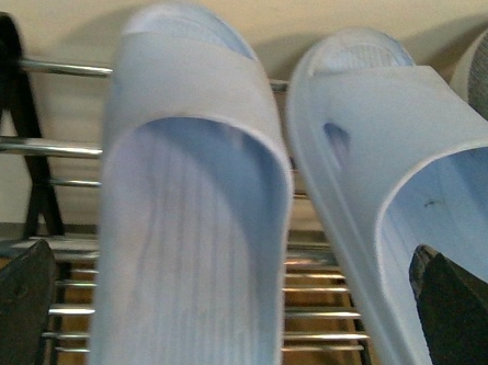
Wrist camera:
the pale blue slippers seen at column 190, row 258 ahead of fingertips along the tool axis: 8.0 cm
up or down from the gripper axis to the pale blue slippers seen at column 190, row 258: down
